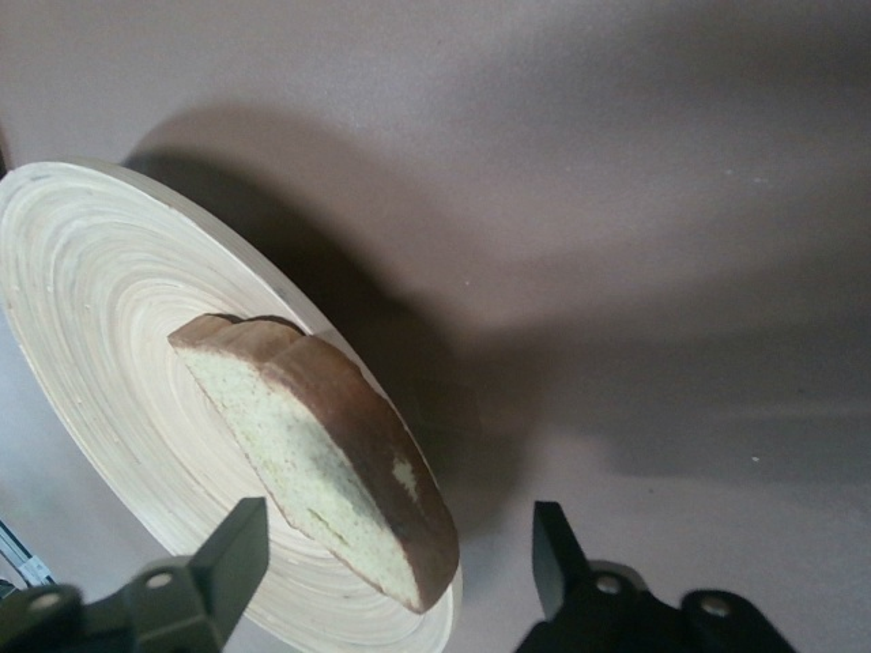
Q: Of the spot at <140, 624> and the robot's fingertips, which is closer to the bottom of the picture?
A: the spot at <140, 624>
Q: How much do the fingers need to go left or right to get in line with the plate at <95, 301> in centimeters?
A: 17.5 cm left
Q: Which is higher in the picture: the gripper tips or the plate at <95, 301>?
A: the plate at <95, 301>
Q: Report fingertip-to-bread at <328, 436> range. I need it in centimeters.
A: 4.1 cm
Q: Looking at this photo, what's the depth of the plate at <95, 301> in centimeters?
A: 28.4 cm
